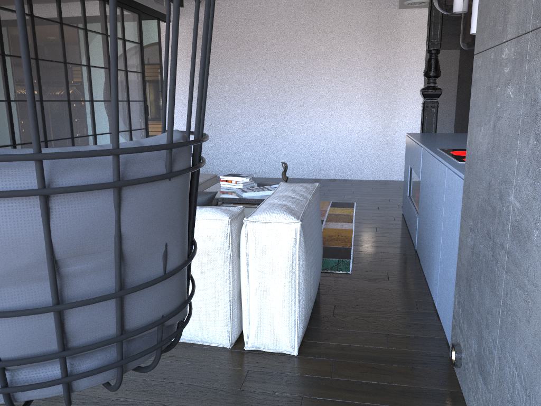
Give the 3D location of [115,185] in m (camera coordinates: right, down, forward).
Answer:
(-0.27, -0.03, 0.81)

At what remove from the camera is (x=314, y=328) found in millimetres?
2462

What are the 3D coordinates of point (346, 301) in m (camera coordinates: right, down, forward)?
(0.46, 0.57, 2.80)

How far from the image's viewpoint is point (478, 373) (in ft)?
5.43

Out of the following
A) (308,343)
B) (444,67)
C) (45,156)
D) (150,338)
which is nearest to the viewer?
(45,156)

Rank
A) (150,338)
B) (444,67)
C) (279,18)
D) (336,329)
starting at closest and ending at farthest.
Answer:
(150,338)
(336,329)
(279,18)
(444,67)

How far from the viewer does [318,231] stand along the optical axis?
2.61 m

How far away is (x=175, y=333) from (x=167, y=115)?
6.85m

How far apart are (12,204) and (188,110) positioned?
575 mm

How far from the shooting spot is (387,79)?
6.76 metres

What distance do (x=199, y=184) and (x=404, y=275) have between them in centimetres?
247

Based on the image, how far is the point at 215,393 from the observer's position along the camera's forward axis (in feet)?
6.30

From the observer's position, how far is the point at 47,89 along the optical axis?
14.7 ft

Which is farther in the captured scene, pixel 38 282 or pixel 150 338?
pixel 150 338

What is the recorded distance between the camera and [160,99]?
295 inches

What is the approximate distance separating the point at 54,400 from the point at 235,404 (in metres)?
0.73

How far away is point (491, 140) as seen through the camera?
5.26ft

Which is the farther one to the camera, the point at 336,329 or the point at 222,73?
the point at 222,73

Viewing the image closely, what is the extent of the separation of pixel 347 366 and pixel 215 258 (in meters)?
0.77

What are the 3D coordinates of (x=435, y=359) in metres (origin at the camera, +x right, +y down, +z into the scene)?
(0.76, 0.71, 2.16)

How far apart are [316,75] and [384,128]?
1275mm

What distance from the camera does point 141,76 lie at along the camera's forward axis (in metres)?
6.35

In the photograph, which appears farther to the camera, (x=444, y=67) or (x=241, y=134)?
(x=444, y=67)
